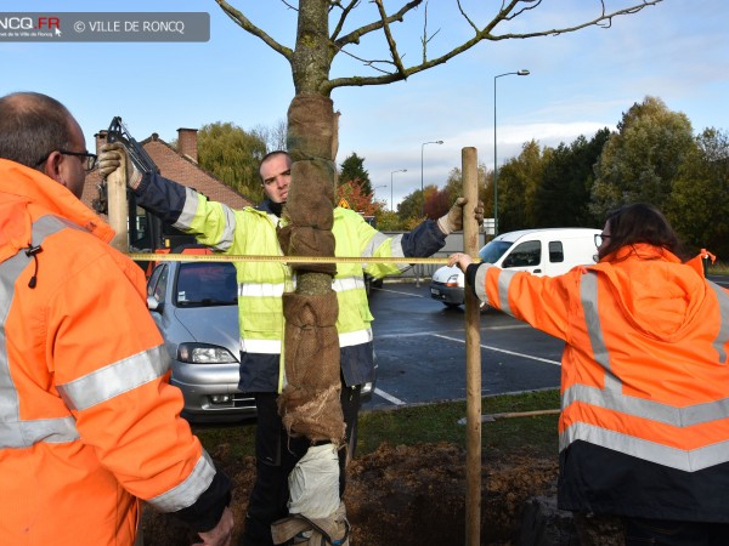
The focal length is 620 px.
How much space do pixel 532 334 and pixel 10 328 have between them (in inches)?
430

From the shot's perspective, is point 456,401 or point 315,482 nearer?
point 315,482

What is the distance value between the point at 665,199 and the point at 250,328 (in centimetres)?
3789

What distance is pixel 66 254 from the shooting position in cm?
144

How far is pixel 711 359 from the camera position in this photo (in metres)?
2.15

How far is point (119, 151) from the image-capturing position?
8.06 feet

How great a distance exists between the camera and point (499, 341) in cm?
1078

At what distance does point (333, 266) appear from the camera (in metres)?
2.62

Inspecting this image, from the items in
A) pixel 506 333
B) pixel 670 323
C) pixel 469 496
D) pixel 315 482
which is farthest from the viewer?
pixel 506 333

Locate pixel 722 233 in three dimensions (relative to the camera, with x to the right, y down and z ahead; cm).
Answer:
(1942, -214, 3400)

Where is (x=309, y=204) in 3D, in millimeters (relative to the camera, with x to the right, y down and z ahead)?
(-227, -281, 2559)

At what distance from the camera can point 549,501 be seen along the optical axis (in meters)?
3.25

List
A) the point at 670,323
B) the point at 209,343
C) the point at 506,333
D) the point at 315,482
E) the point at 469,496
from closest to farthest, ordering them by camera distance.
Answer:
1. the point at 670,323
2. the point at 315,482
3. the point at 469,496
4. the point at 209,343
5. the point at 506,333

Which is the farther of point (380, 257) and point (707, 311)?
point (380, 257)

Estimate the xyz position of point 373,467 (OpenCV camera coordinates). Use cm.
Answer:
(6, 127, 407)

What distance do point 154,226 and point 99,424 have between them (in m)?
10.9

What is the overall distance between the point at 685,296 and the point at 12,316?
2034 millimetres

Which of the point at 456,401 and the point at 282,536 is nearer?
the point at 282,536

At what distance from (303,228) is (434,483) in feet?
6.70

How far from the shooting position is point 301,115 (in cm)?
254

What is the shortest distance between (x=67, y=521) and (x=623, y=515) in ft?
5.76

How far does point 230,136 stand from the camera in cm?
4636

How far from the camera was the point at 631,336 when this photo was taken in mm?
2135
